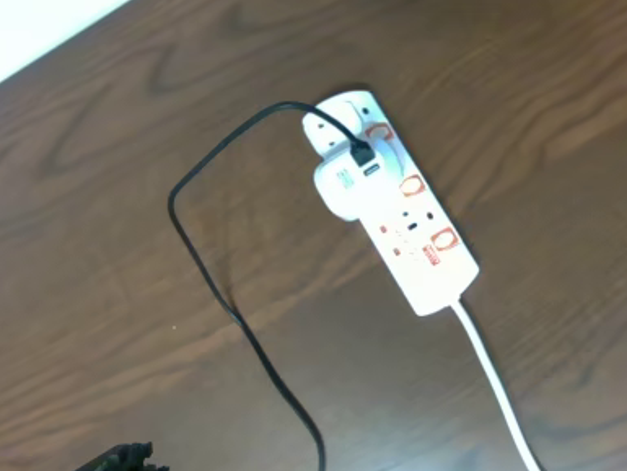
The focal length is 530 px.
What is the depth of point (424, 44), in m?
0.480
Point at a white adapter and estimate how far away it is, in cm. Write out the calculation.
Location: (377, 191)
Edge pixels: (321, 102), (446, 305)
Size in the image = sqrt((446 - 321)^2 + (305 - 102)^2) = 238 px
Real size ≈ 20.4 cm
Distance = focal length * real size / size in the image = 530 * 20.4 / 238 = 45.4 cm
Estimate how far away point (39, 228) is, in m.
0.509
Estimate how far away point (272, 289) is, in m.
0.480
